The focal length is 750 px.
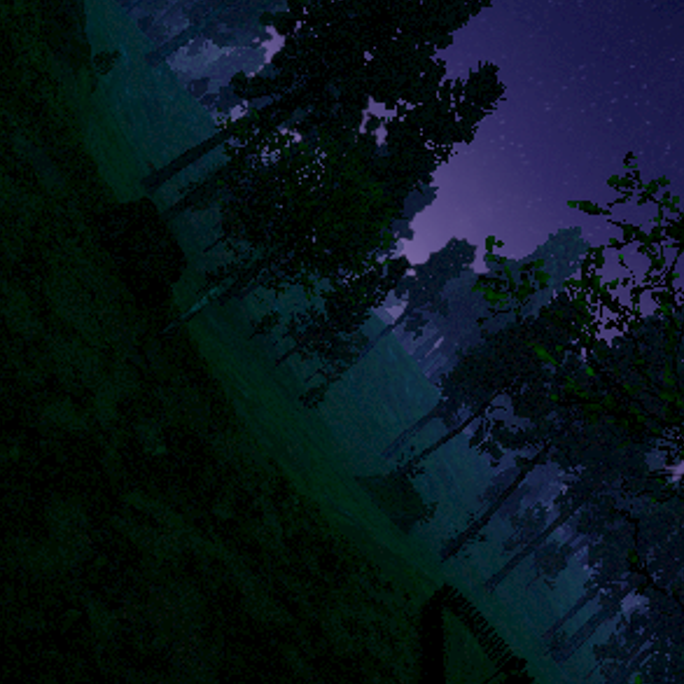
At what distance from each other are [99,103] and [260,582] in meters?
55.5

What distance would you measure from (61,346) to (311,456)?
33.5m

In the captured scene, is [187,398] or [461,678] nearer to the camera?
[187,398]

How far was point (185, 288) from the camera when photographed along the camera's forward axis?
175 ft

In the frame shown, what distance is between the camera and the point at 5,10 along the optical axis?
29.1 m

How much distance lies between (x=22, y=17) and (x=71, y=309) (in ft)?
49.6

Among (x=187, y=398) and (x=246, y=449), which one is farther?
(x=246, y=449)

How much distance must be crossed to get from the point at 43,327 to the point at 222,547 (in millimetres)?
7142

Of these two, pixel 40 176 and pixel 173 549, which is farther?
pixel 40 176

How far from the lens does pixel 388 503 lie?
6784cm

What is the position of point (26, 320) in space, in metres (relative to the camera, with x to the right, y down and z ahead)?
(-7.46, -0.56, 19.41)

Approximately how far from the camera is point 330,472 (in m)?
54.8

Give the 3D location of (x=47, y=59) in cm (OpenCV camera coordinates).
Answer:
(-1263, -1246, 3454)

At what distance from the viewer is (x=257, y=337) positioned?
246ft

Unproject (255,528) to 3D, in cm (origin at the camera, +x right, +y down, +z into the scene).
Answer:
(-249, 568, 2379)

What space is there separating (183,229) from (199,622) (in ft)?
209

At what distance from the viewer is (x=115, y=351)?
23496 mm

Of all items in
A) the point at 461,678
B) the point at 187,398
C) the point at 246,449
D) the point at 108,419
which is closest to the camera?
the point at 108,419

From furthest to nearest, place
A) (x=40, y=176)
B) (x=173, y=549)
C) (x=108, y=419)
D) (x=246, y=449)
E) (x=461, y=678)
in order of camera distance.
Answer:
1. (x=461, y=678)
2. (x=246, y=449)
3. (x=40, y=176)
4. (x=108, y=419)
5. (x=173, y=549)

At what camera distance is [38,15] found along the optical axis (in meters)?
33.9

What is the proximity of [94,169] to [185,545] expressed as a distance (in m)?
24.4

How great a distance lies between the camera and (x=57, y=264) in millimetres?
23053

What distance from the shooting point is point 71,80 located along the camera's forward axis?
36754mm
